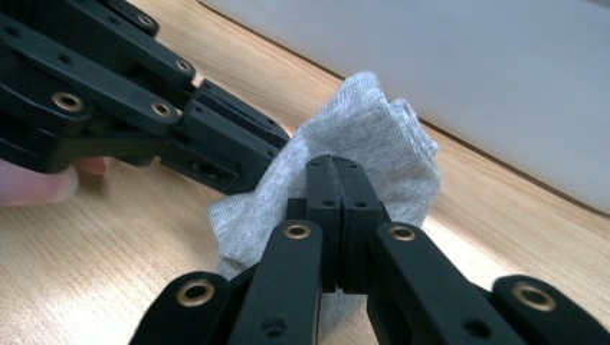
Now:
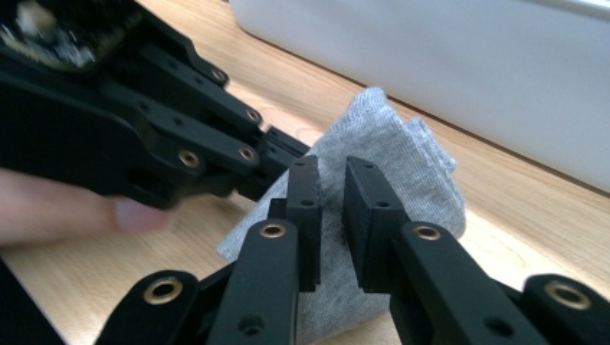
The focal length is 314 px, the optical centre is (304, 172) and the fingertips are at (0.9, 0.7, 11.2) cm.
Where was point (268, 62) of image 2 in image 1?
[221, 38]
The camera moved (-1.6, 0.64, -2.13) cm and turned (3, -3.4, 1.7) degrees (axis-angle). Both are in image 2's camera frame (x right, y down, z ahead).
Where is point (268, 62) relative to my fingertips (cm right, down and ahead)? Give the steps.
Same point in image 1: (221, 38)
Lens distortion: small
With the camera's turn undone = (221, 38) rotated by (-3, 3.4, -1.7) degrees = (239, 61)
Shift in x = 239 - 268 = -29 px
Pixels from centre = 239 - 304 = -65 px
Depth = (focal length * move right - pixels from centre * move ahead) / shift = (314 * (-1.6) - (-65) * (-2.13)) / (-29) = (-502.4 - 138.45) / (-29) = -640.85 / (-29) = 22.1 cm
Right of the camera = (x - centre x) * depth / focal length = (268 - 304) * 22.1 / 314 = -2.5 cm
Down from the camera = (y - centre y) * depth / focal length = (62 - 172) * 22.1 / 314 = -7.7 cm
Offset = (right, down, depth) - fingertips = (-2.5, -7.7, 22.1) - (0.9, 0.7, 11.2) = (-3.4, -8.4, 10.9) cm
Between the fingers? no
